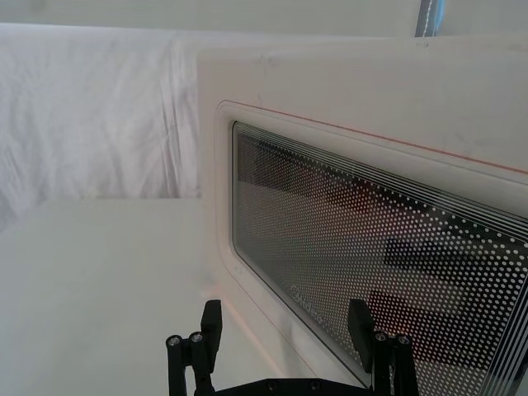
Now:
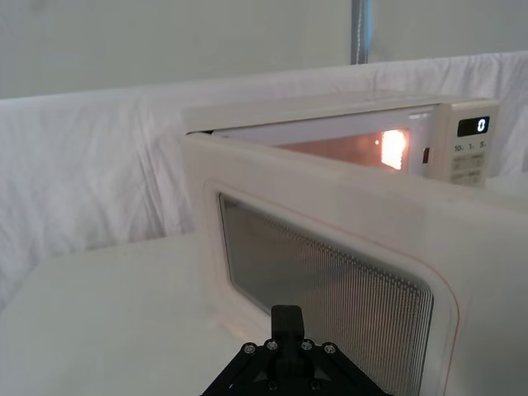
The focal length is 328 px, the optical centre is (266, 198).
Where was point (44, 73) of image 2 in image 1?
[85, 15]
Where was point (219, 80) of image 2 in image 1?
[263, 34]
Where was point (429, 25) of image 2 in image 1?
[514, 12]
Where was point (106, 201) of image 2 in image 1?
[123, 151]
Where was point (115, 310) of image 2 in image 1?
[102, 260]
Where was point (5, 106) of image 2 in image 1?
[33, 31]
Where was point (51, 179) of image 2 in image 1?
[70, 117]
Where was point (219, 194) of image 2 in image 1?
[234, 122]
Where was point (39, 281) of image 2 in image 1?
[36, 219]
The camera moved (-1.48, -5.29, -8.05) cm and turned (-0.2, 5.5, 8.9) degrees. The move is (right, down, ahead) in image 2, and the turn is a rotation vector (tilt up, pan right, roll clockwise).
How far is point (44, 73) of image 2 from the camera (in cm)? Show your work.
Same point in image 1: (85, 15)
Lens distortion: small
Corrected for the turn = (85, 15) rotated by (0.2, -5.5, -8.9) degrees = (12, 36)
Parallax in y = 36 - 73 = -37 px
Pixels from centre = 36 - 198 = -162 px
Depth = (focal length × move down - pixels from centre × move ahead) / parallax = (328 × (-5.29) - (-162) × (-8.05)) / (-37) = (-1735.12 - 1304.1) / (-37) = -3039.22 / (-37) = 82.1 cm
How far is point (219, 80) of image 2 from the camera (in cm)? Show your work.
Same point in image 1: (263, 34)
Lens distortion: small
Corrected for the turn = (263, 34) rotated by (0.2, -5.5, -8.9) degrees = (206, 36)
Parallax in y = 36 - 80 = -44 px
Pixels from centre = 36 - 198 = -162 px
Depth = (focal length × move down - pixels from centre × move ahead) / parallax = (328 × (-5.29) - (-162) × (-8.05)) / (-44) = (-1735.12 - 1304.1) / (-44) = -3039.22 / (-44) = 69.1 cm
